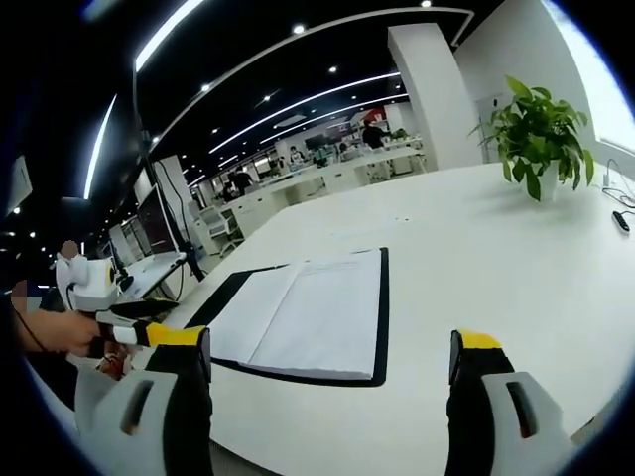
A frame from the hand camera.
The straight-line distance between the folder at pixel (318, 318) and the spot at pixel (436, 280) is 20.6 centimetres.
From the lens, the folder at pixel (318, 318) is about 32.2 centimetres away.
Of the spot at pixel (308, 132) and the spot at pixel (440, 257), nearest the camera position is the spot at pixel (440, 257).
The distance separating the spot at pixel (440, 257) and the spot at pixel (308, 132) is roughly 635.4 centimetres.
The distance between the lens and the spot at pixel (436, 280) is 31.6 centimetres.
